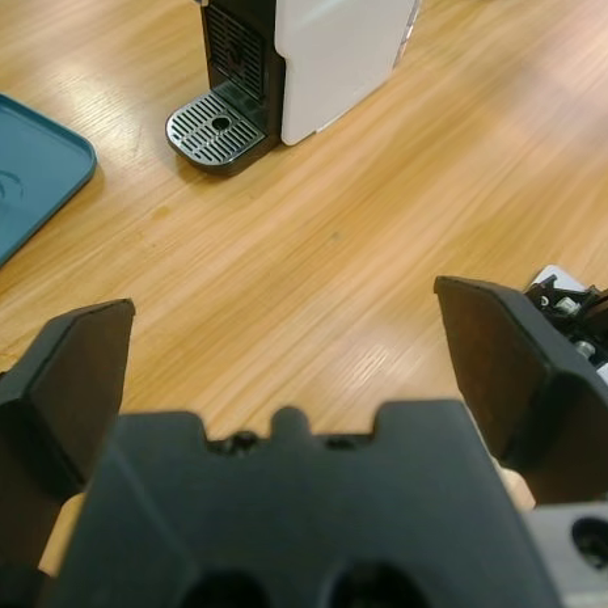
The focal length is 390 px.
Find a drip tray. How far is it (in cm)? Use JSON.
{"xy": [207, 130], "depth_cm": 38.4}
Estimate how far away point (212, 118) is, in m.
0.389
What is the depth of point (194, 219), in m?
0.376
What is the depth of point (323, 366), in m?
0.334
